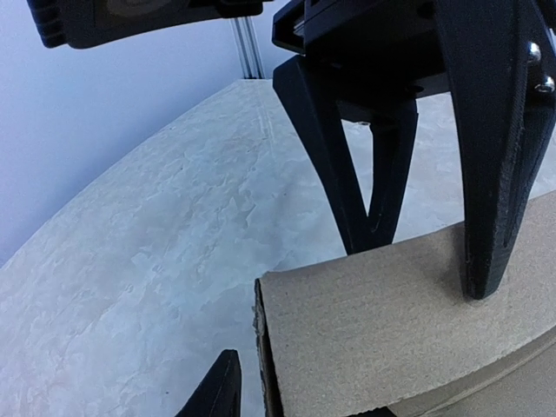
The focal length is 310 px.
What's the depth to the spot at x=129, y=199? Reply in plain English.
I'd say 31.7 cm.

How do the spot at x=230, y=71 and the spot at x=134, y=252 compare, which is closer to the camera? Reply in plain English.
Pretty sure it's the spot at x=134, y=252.

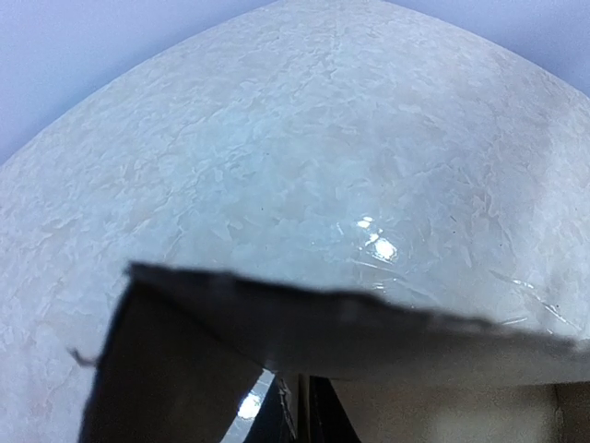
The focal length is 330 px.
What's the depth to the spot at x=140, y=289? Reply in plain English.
I'd say 21.8 cm.

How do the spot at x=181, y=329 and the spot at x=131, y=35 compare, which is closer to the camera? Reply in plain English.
Pretty sure it's the spot at x=181, y=329.

